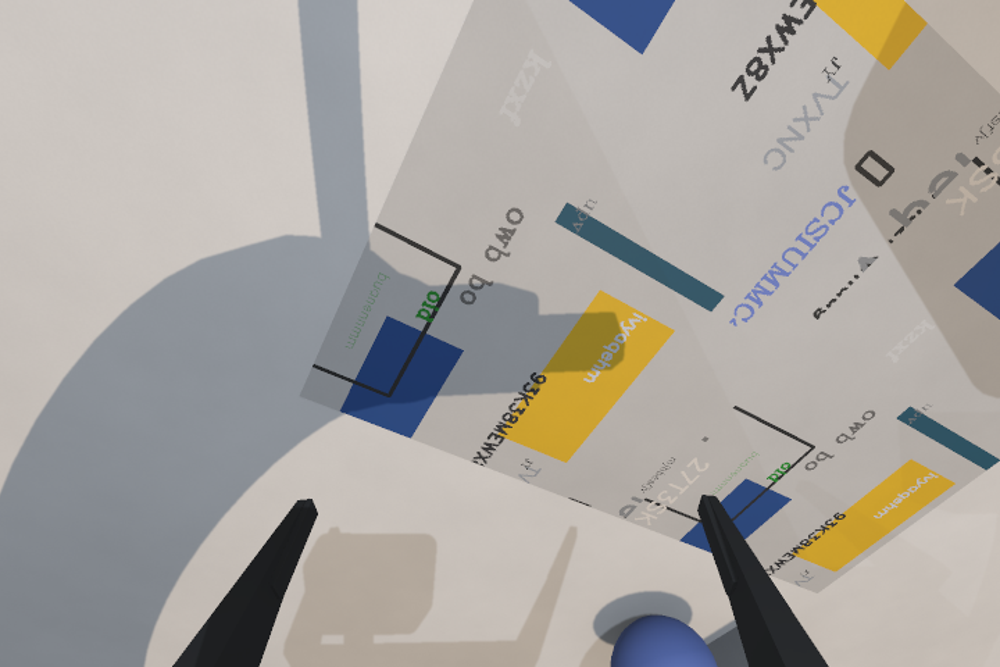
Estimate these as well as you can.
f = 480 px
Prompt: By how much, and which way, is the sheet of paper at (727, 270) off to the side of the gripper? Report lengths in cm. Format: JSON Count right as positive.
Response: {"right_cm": 7.7}

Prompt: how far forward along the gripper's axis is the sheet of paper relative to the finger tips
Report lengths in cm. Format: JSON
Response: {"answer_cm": 7.0}

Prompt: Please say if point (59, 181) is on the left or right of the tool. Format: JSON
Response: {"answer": "left"}

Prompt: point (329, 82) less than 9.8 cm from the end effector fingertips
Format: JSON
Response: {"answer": false}

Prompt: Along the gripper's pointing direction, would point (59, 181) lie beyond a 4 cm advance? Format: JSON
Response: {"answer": true}

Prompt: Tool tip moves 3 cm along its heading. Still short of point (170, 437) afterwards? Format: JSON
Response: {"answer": true}

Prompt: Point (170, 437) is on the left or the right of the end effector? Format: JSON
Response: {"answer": "left"}

